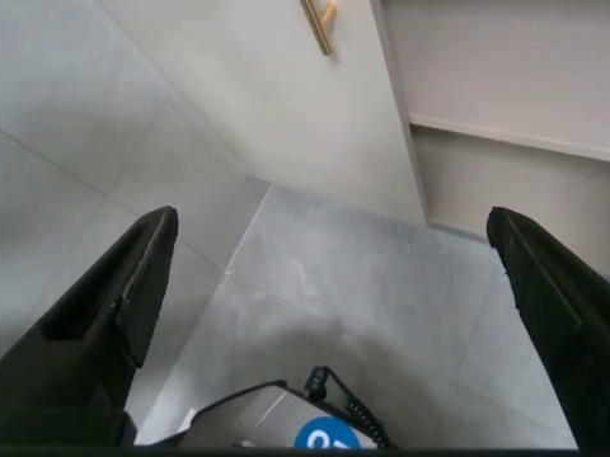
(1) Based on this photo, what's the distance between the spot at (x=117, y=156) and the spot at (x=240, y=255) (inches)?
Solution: roughly 17.9 in
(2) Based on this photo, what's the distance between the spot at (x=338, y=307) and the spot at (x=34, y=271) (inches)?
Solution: roughly 22.6 in
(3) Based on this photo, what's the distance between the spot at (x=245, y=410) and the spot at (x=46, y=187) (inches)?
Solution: roughly 18.0 in
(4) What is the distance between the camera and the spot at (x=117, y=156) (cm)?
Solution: The spot at (x=117, y=156) sits about 66.2 cm away.
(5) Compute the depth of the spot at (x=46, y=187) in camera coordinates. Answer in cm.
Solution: Around 59.1 cm.
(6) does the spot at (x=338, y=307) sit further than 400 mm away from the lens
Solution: yes
